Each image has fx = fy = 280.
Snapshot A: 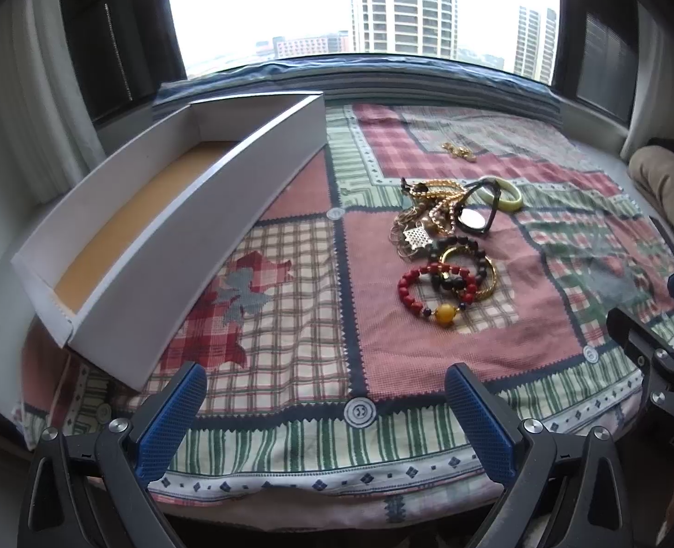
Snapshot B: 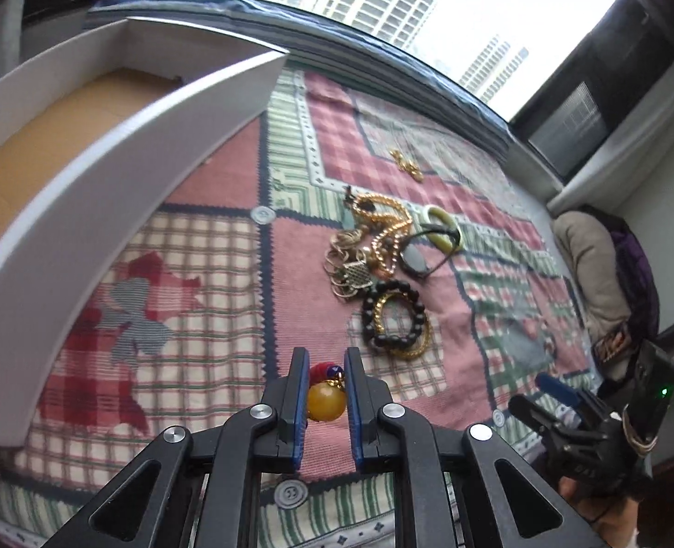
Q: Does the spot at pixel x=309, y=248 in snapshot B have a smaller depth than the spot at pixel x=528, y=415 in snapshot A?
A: Nope
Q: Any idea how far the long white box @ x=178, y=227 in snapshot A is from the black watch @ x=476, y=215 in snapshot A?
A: Approximately 0.334 metres
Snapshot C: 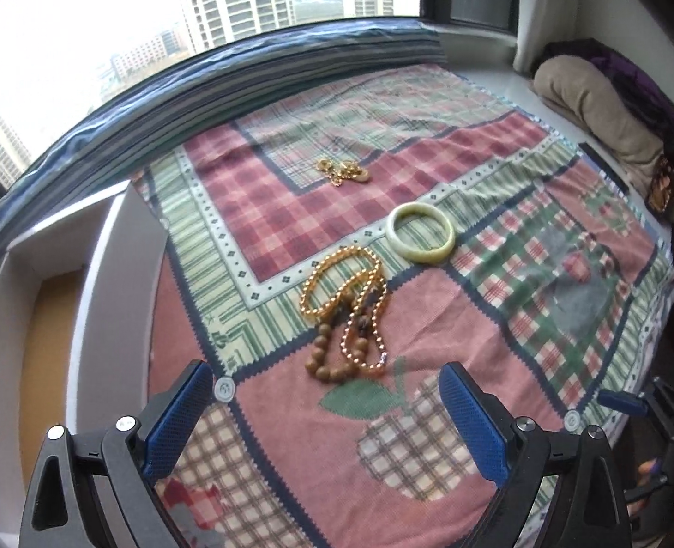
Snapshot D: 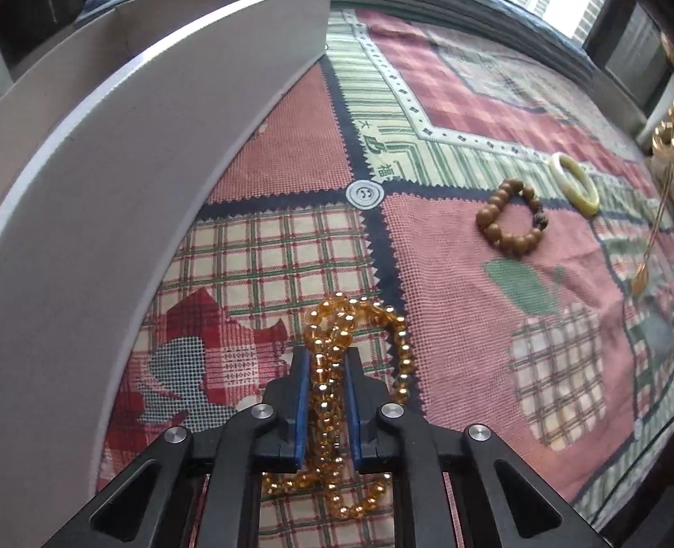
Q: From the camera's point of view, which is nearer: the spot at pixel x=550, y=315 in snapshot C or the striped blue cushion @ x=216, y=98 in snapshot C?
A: The spot at pixel x=550, y=315 in snapshot C
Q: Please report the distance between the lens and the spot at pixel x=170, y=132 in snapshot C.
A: Approximately 0.405 metres
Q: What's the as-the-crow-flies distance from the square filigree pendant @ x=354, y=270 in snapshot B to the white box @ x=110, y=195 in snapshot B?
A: Approximately 0.210 metres
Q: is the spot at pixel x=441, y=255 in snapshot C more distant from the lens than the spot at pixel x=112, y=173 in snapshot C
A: Nope
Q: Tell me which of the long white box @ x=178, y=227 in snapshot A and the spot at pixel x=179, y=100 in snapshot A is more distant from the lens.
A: The spot at pixel x=179, y=100 in snapshot A
